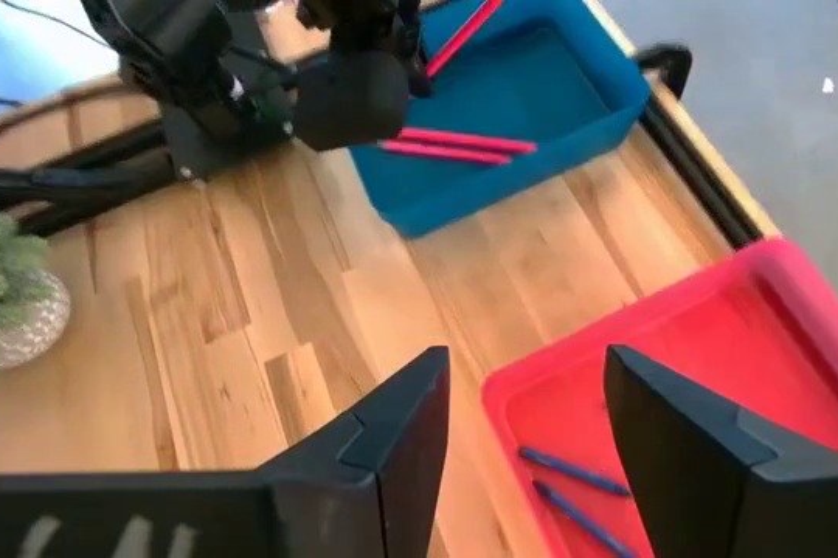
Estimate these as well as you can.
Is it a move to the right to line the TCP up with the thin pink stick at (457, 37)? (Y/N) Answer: N
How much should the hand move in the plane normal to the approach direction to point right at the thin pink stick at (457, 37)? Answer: Left 4.0 cm / up 10.5 cm.
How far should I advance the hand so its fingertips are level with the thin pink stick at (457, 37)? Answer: Approximately 43.2 cm.
